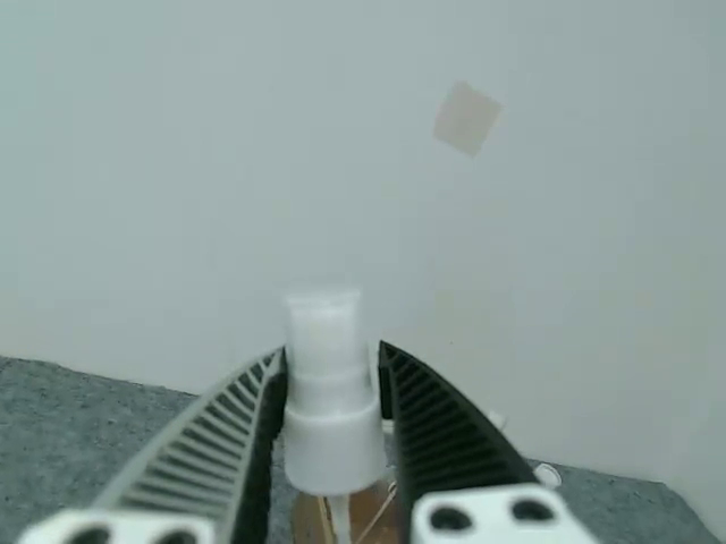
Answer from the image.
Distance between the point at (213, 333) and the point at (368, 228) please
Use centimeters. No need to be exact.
19 cm or so.
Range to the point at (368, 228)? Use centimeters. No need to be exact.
Around 52 cm.
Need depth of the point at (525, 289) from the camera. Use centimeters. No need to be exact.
Estimated at 57 cm.
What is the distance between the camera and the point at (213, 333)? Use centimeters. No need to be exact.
It's about 53 cm away.
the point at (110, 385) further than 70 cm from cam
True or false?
false
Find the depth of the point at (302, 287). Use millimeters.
About 533 mm.
